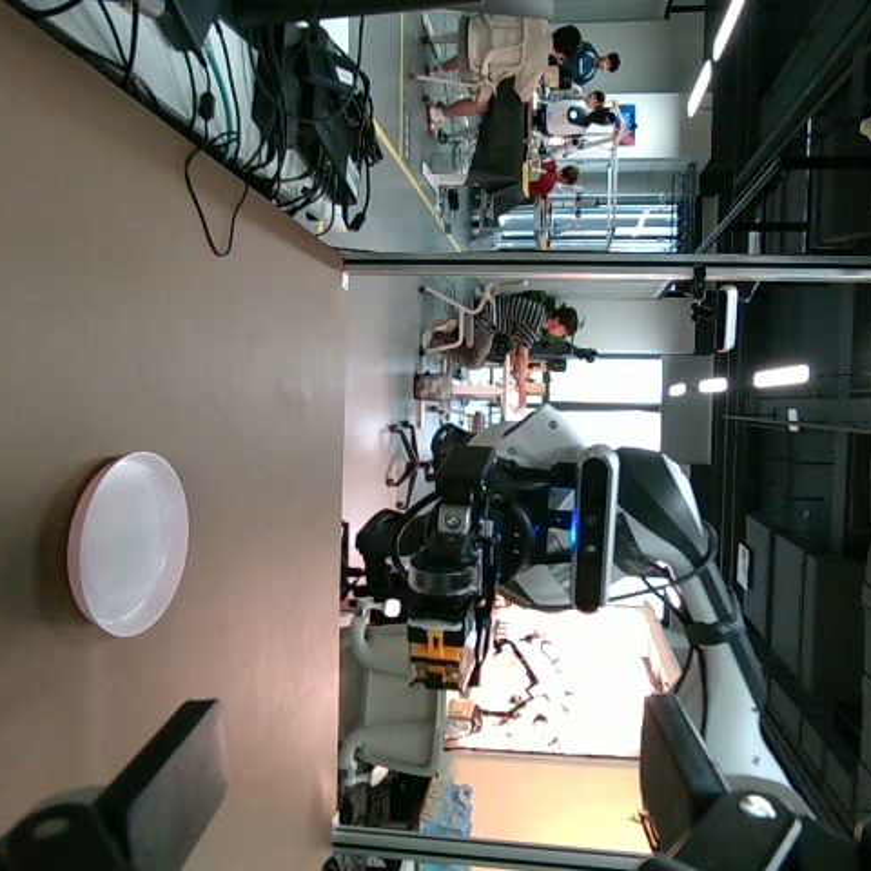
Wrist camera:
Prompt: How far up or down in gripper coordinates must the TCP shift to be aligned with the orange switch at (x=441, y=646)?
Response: It's 10.9 cm down.

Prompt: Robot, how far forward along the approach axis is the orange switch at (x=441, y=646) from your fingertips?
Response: It's 32.0 cm.

